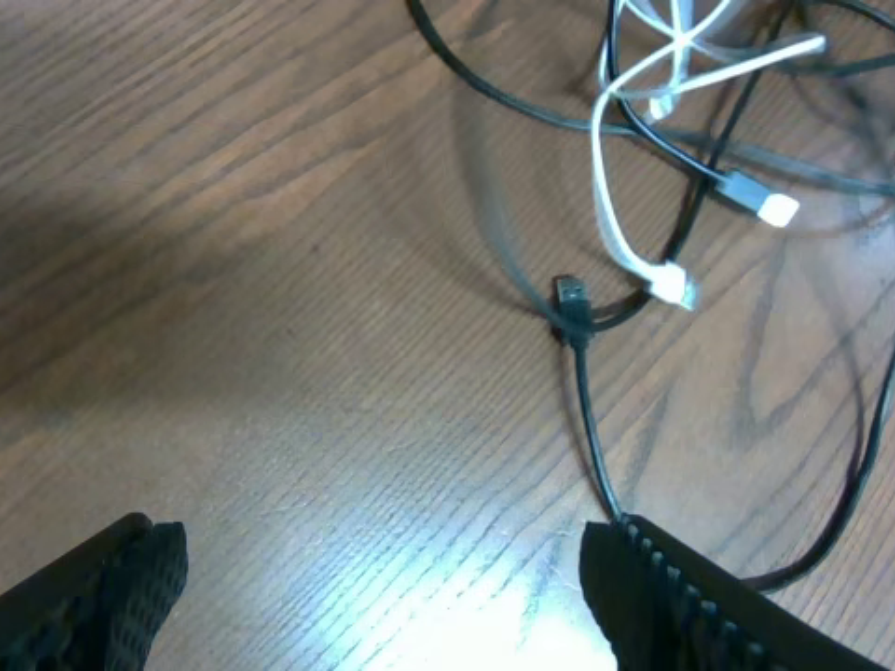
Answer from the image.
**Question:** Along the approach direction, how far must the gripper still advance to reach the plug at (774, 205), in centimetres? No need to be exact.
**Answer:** roughly 25 cm

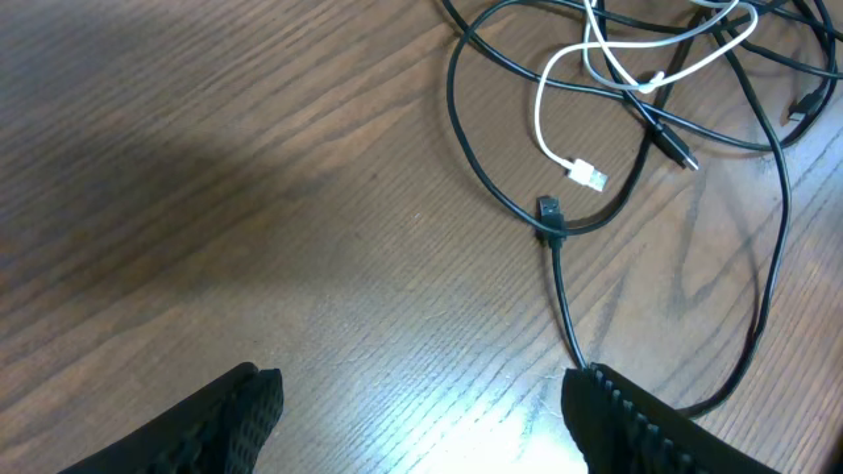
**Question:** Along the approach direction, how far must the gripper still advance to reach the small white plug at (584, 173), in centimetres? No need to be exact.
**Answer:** roughly 22 cm

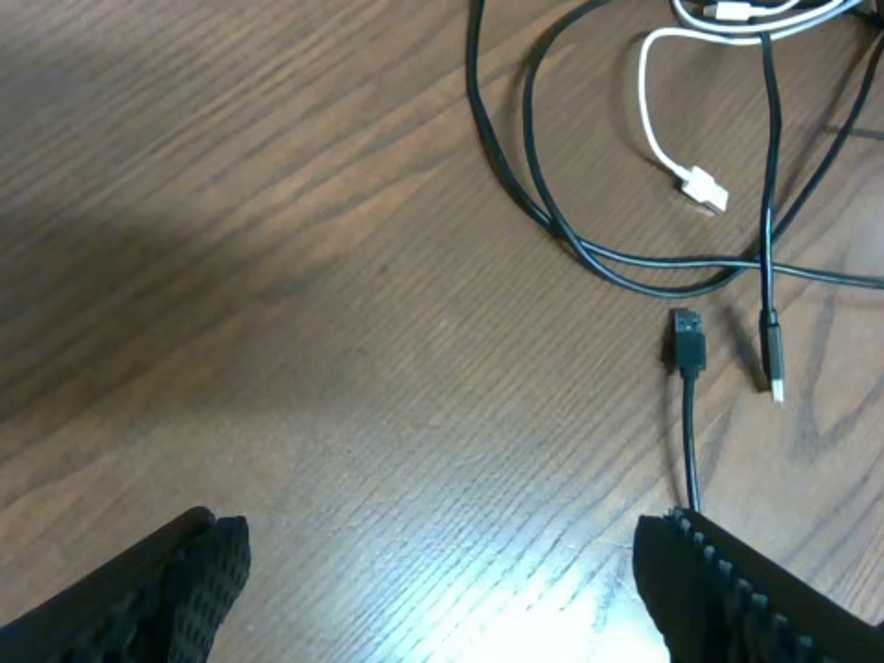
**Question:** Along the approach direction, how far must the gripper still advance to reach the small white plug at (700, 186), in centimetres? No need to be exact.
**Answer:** roughly 24 cm

